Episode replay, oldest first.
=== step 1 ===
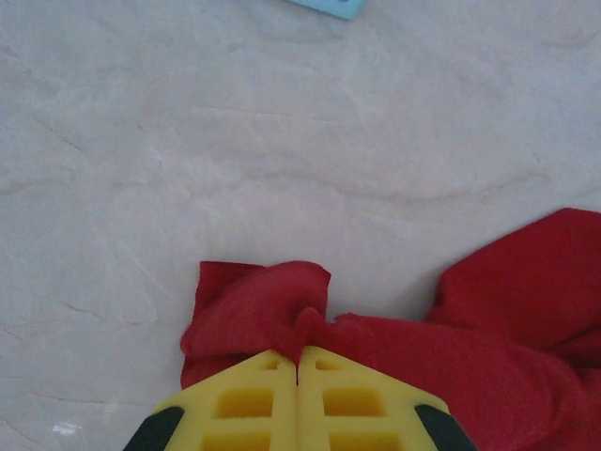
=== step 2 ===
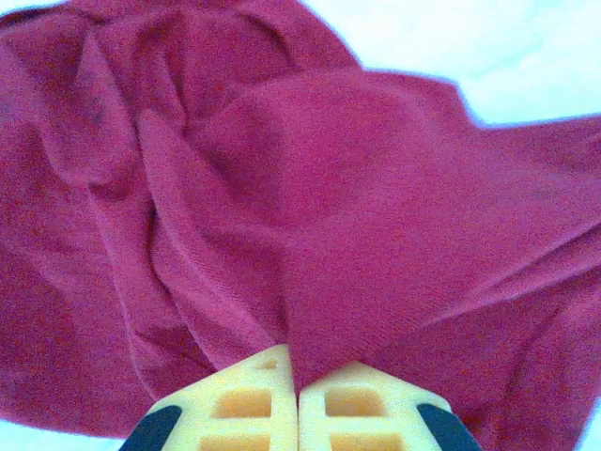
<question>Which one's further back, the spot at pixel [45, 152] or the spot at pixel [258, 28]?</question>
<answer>spot at pixel [258, 28]</answer>
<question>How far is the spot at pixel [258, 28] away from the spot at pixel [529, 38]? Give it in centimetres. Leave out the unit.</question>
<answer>22.7</answer>
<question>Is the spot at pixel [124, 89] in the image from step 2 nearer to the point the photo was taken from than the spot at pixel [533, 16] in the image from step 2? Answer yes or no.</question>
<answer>yes</answer>
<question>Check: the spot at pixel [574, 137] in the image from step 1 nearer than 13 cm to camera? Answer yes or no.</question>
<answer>no</answer>
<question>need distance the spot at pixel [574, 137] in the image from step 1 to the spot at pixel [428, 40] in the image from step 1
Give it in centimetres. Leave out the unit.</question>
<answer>15.2</answer>
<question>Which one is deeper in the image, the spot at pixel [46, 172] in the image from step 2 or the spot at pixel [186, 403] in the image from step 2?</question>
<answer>spot at pixel [46, 172] in the image from step 2</answer>
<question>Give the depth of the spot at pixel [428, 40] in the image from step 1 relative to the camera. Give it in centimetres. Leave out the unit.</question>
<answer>29.6</answer>
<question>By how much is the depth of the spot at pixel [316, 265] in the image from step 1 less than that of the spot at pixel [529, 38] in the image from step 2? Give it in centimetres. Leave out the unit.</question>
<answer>4.5</answer>
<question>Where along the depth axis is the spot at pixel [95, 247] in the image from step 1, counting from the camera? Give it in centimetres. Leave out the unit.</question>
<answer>23.2</answer>
